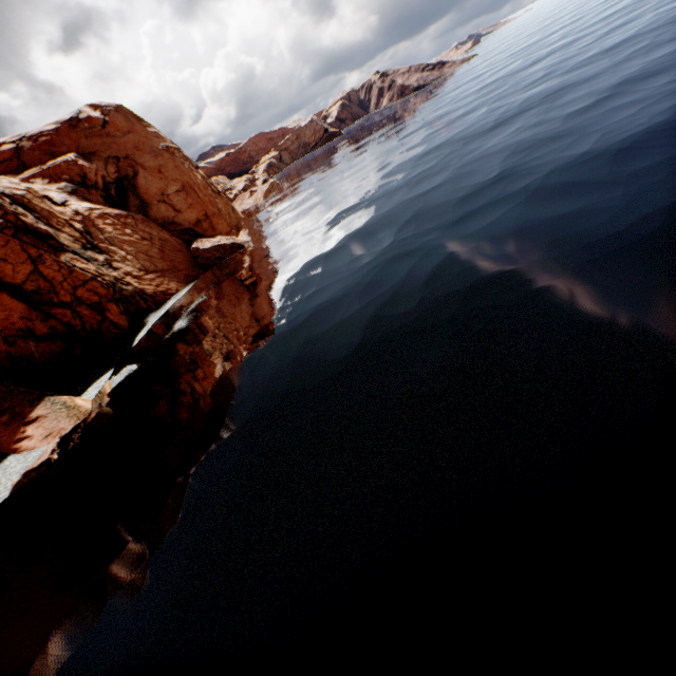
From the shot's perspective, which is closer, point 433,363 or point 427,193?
point 433,363

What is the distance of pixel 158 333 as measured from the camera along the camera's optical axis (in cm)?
2577

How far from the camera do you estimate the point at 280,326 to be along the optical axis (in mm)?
16922

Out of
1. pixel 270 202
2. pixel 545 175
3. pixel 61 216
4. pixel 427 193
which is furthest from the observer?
pixel 270 202

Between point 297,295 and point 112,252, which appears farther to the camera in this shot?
point 112,252

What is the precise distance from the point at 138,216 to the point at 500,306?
37.3 metres

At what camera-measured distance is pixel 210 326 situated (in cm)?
2167

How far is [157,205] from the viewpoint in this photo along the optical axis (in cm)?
3969

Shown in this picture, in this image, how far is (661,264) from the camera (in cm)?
929

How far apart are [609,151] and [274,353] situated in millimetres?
18187

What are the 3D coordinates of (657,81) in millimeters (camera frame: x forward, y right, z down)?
(20094, 18995, -15227)

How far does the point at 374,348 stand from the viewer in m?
12.2

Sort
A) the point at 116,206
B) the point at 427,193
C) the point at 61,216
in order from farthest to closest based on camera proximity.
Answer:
the point at 116,206 > the point at 61,216 > the point at 427,193

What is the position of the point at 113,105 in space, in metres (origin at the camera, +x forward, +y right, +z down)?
(39.91, -26.50, -27.50)

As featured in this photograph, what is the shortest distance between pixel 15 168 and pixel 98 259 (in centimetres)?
1786

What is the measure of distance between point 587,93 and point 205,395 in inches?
1290

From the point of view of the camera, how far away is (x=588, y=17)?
57812mm

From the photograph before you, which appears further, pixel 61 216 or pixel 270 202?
pixel 270 202

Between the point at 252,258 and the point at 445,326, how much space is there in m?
23.8

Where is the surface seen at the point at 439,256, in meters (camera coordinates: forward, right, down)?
(15.27, 4.61, -3.70)

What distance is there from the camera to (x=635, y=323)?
27.0 feet

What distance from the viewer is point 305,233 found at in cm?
2927

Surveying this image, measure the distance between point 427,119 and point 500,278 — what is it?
47.9m
